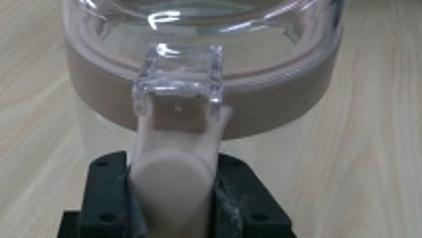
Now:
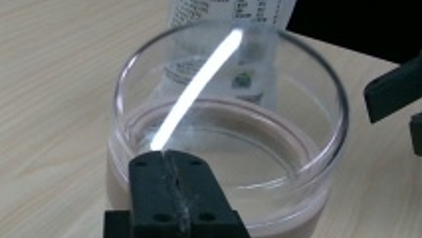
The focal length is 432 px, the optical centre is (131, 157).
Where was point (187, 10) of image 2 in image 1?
out of view
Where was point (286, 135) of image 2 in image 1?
out of view
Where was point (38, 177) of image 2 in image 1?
out of view
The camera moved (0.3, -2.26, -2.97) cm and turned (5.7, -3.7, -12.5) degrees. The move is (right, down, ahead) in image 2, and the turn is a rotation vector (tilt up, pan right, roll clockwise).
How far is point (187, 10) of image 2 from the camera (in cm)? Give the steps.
Match in image 1: out of view, so can't triangulate
Depth by eye ≈ 24.6 cm
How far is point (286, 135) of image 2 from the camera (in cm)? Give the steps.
Match in image 1: out of view, so can't triangulate
Depth by eye ≈ 16.6 cm
